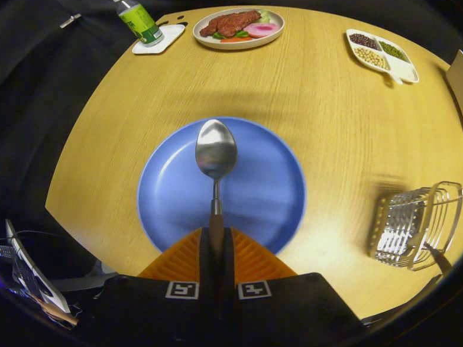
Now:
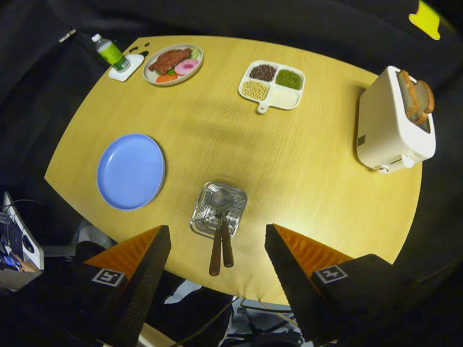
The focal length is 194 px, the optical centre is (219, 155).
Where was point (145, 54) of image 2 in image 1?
[185, 24]
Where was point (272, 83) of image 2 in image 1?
[384, 52]
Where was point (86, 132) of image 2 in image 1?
[104, 130]
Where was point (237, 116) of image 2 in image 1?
[369, 89]
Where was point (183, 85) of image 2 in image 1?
[269, 48]
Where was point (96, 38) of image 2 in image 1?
out of view
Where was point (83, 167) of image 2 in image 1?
[105, 189]
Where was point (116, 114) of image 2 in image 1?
[157, 95]
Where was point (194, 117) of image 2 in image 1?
[311, 88]
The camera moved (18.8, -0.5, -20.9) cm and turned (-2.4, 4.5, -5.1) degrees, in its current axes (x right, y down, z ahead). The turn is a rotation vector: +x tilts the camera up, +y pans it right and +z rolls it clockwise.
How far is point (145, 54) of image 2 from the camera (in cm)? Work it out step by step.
Same point in image 1: (185, 24)
Lens distortion: too large to triangulate
Depth ≈ 59.9 cm
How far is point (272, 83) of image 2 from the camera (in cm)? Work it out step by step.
Same point in image 1: (384, 52)
Lens distortion: too large to triangulate
Depth ≈ 43.7 cm
